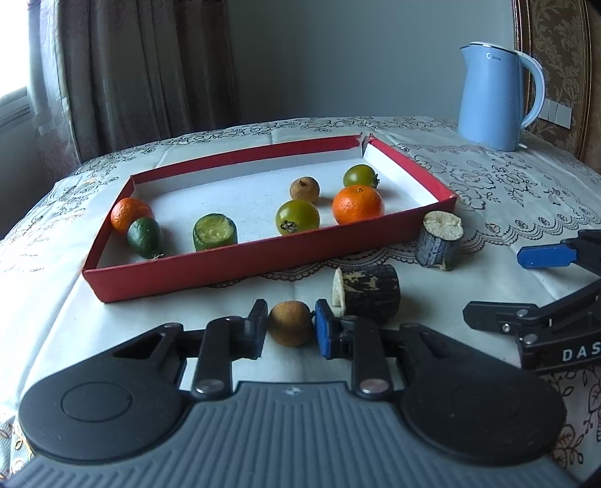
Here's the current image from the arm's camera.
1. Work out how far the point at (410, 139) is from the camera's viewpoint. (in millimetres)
It's about 463 mm away.
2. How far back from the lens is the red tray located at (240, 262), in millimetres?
Approximately 187 mm.
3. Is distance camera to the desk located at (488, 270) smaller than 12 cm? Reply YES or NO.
NO.
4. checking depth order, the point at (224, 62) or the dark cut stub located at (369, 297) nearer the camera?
The nearer one is the dark cut stub located at (369, 297).
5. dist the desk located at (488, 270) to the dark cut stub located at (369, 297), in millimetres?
It's about 125 mm.
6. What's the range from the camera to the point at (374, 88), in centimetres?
102.4 cm or so.
